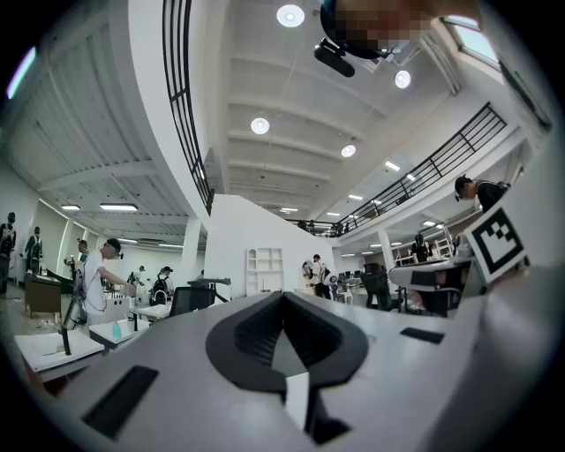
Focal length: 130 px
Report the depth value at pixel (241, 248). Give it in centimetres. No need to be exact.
369cm

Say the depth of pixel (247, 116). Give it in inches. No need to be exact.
167in

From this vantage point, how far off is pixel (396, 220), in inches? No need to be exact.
157in

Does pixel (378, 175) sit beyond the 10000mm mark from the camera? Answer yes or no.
no

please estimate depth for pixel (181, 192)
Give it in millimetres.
1869mm

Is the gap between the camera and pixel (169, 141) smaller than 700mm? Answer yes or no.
no

